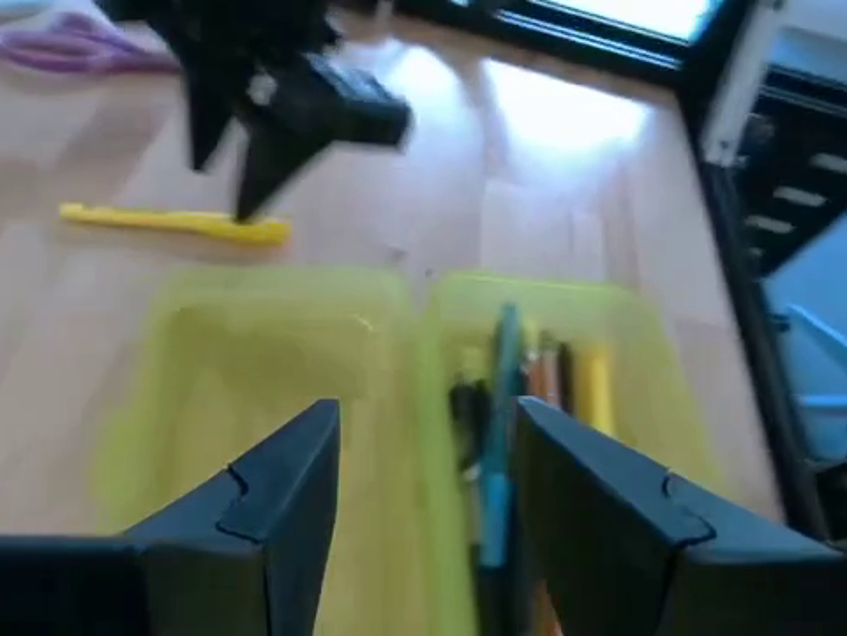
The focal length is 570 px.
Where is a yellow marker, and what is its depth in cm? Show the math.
Location: (269, 232)
Edge pixels: (60, 206), (288, 234)
Span in the image = sqrt((288 - 60)^2 + (234 - 206)^2) = 230 px
Actual span: about 13.8 cm
Distance from the camera = focal length * actual span / span in the image = 570 * 13.8 / 230 = 34.2 cm
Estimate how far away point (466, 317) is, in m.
0.353
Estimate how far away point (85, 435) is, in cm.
27.3
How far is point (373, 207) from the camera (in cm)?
39.8
